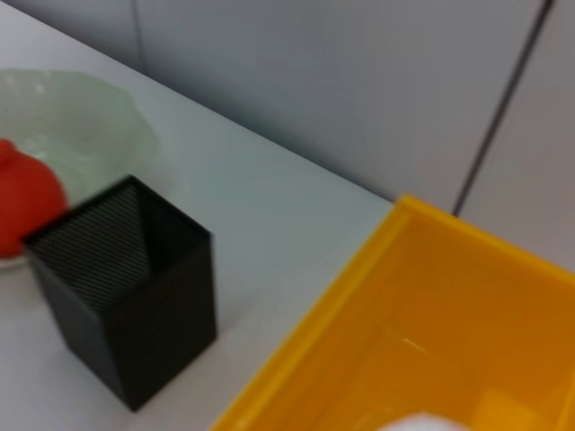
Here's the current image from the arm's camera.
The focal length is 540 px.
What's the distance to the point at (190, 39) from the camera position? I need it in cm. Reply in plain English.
Around 54.6 centimeters.
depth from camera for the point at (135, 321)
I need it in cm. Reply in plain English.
About 28.4 centimeters from the camera.
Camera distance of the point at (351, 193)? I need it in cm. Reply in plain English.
Somewhere near 48.4 centimeters.
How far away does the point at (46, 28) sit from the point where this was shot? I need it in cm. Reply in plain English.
Roughly 63.5 centimeters.
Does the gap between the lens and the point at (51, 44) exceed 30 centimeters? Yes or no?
yes
